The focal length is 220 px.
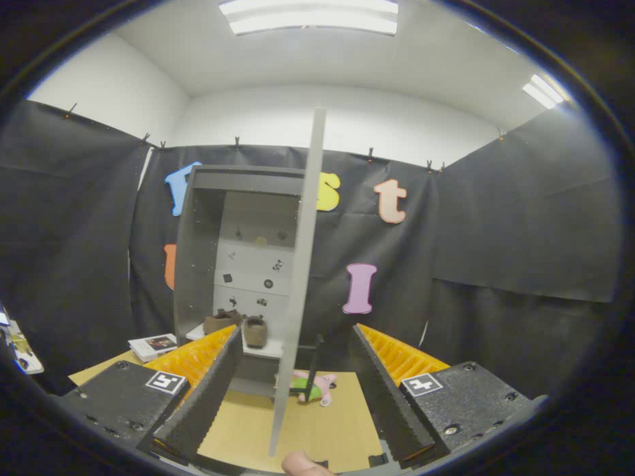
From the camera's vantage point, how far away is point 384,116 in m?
1.304

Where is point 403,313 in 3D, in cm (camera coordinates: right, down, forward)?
(48.3, 46.7, 110.4)

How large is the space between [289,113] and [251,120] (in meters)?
0.284

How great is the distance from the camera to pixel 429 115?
1313mm

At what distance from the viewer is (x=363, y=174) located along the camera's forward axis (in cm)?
118.3

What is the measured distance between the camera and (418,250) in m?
1.134

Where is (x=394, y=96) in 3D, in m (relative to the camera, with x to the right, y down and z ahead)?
(0.644, -1.297, 1.345)

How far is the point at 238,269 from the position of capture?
0.856 m

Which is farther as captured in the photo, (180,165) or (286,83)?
(286,83)

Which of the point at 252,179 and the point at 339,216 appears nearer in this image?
the point at 252,179

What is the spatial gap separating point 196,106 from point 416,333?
258.3 cm

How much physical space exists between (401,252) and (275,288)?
0.695 meters

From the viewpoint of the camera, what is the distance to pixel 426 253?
3.690 feet

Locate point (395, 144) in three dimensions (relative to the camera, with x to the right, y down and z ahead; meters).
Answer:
(0.513, -0.690, 1.255)

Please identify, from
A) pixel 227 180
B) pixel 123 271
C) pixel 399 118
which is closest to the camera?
pixel 227 180

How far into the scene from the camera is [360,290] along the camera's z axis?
1.117 m

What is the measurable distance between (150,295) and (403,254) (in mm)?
1427

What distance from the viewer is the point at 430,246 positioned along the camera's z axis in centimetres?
112.7

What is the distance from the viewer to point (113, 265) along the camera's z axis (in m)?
0.853

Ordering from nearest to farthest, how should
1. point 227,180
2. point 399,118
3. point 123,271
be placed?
1. point 227,180
2. point 123,271
3. point 399,118

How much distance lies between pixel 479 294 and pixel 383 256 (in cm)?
55.4

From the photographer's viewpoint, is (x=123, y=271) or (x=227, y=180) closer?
(x=227, y=180)

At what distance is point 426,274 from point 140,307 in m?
1.665
